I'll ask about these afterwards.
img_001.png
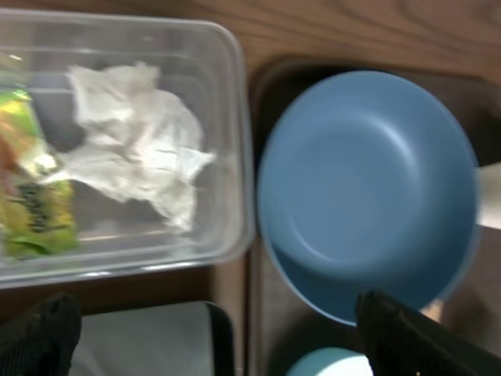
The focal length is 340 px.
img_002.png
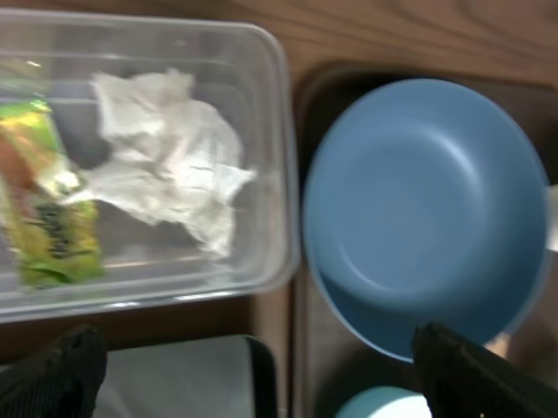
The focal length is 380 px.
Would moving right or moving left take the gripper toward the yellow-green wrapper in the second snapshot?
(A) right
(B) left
(B)
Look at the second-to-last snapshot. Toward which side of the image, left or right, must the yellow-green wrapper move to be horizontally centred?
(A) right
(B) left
(A)
